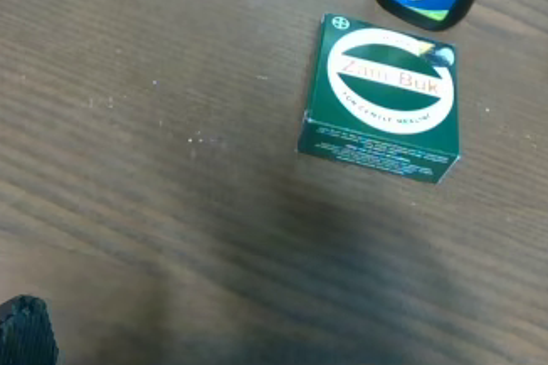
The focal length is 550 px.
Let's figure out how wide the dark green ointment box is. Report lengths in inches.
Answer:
Around 2.5 in.
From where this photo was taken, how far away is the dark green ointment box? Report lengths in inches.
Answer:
Around 8.8 in.
